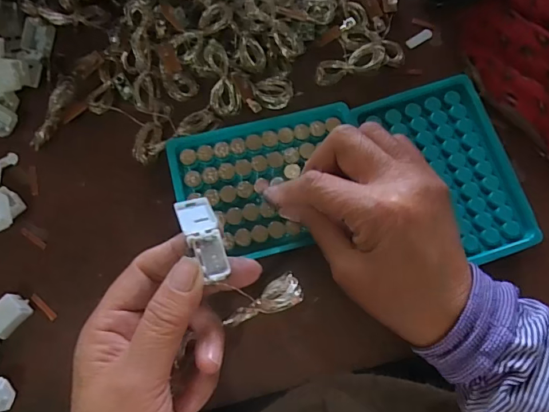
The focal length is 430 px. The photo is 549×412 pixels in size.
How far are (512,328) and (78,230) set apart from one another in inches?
10.96

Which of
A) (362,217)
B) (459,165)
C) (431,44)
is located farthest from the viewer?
(431,44)

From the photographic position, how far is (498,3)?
34.8 centimetres

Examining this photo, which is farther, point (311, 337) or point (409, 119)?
point (409, 119)

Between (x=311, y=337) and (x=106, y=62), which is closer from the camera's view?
(x=311, y=337)

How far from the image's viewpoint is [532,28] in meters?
0.345

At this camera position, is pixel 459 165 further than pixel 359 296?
Yes

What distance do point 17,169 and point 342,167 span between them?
23.5cm

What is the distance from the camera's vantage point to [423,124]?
0.318 m

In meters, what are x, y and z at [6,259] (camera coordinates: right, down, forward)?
(-0.184, 0.037, 0.289)

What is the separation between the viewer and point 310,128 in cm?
30.1

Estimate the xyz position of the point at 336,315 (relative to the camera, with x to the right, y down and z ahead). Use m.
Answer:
(0.041, 0.072, 0.278)

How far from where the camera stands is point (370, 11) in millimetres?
347

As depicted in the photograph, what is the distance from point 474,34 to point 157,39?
9.69 inches

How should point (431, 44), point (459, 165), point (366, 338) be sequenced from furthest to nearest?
point (431, 44)
point (459, 165)
point (366, 338)

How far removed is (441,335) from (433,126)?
0.159 meters

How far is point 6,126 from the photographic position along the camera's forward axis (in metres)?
0.307

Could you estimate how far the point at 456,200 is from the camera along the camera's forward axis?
308 mm

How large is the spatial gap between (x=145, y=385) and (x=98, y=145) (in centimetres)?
18.8

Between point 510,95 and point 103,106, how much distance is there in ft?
1.004

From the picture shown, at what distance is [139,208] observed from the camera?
30.3 cm

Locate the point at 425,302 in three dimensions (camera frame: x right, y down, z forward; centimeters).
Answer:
(8.0, 5.1, 22.6)

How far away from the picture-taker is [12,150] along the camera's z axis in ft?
1.020
